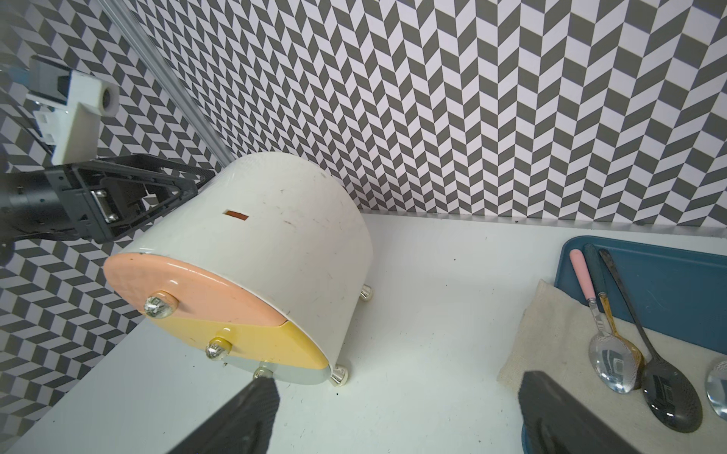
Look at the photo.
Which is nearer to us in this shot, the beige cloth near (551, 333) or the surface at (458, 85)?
the beige cloth near (551, 333)

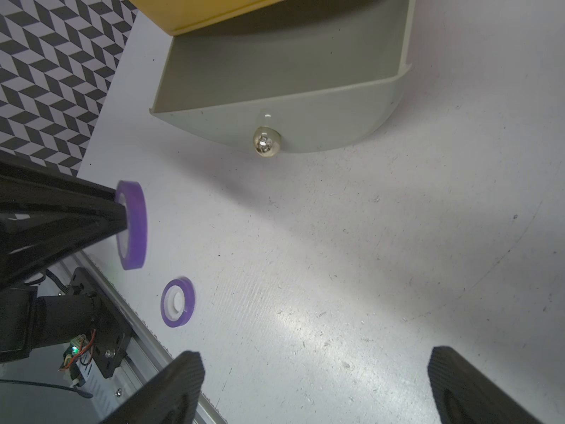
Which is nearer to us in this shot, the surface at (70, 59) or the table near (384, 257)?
the table near (384, 257)

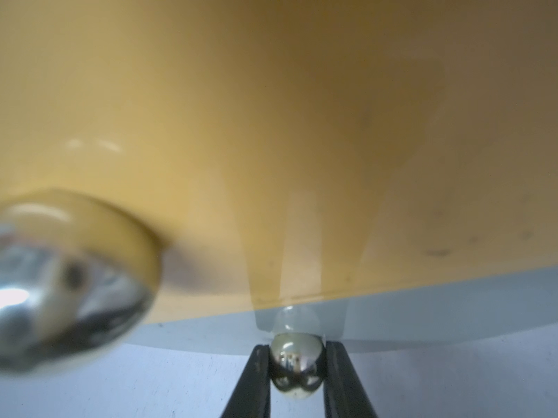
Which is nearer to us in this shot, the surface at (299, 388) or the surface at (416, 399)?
the surface at (299, 388)

